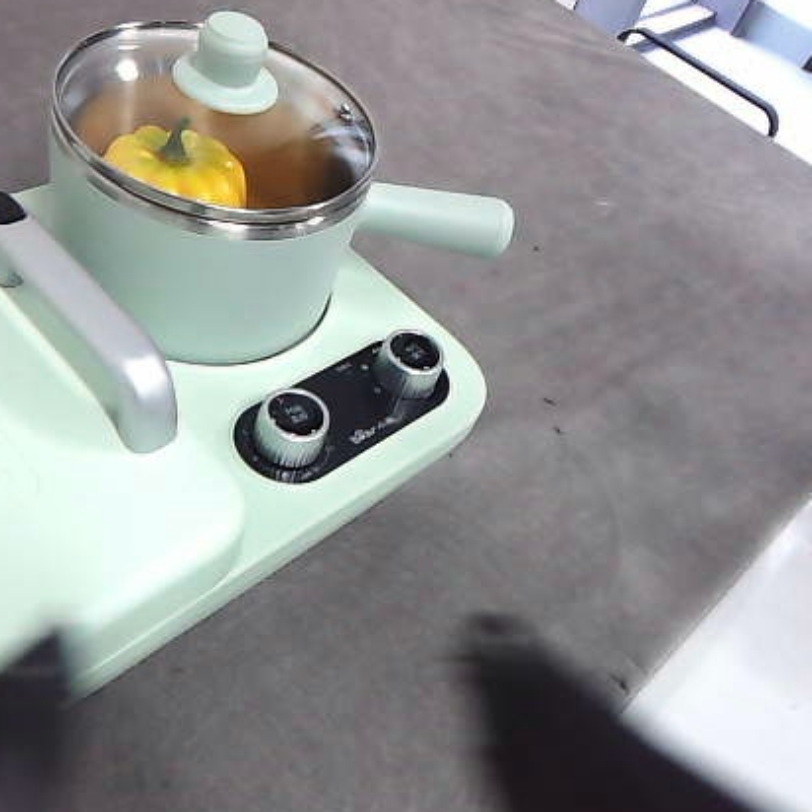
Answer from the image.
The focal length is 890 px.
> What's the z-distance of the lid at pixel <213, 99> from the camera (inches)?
15.6 inches.
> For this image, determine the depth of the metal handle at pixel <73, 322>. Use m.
0.350 metres.
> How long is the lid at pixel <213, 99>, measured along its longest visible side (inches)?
6.0 inches.
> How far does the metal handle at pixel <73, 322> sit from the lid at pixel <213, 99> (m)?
0.126 metres.
